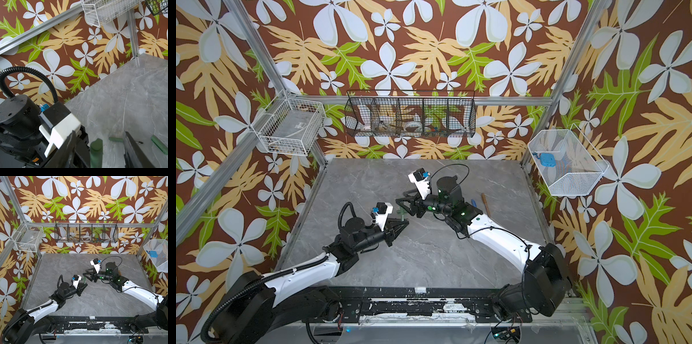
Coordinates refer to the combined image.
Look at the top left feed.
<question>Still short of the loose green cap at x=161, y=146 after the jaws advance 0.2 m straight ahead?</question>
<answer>No</answer>
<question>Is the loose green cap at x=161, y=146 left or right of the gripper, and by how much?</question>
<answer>8 in right</answer>
